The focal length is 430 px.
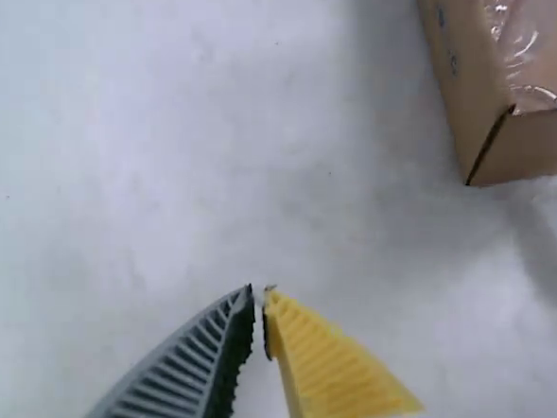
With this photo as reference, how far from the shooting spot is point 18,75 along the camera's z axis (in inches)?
8.79

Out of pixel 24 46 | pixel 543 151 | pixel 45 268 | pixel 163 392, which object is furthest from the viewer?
pixel 24 46

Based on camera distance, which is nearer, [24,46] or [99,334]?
[99,334]

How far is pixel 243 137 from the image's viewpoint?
191 millimetres

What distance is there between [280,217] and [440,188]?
6.5 centimetres

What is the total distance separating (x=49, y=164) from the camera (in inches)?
7.90

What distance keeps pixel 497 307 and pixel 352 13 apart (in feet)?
0.478

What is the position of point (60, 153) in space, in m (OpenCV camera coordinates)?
(-0.102, -0.026, 0.202)

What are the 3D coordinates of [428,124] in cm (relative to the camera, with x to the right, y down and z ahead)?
(6.3, -3.6, 18.0)

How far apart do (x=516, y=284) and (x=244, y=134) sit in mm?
124

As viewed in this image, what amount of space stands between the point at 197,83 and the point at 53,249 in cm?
9.8

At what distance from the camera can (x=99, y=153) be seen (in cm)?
19.9

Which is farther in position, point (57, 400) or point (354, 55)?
point (354, 55)

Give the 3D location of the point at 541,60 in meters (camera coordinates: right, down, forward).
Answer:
(0.111, -0.062, 0.180)

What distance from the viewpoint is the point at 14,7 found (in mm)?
242

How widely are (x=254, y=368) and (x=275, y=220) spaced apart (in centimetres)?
5.7

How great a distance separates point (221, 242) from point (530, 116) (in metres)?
0.116

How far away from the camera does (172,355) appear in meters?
0.097

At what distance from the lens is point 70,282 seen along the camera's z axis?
179 millimetres

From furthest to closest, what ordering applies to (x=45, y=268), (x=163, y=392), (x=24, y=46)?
(x=24, y=46), (x=45, y=268), (x=163, y=392)

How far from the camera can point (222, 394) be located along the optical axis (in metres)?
0.093

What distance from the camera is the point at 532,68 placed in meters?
0.179

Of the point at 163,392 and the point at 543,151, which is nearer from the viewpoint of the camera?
the point at 163,392
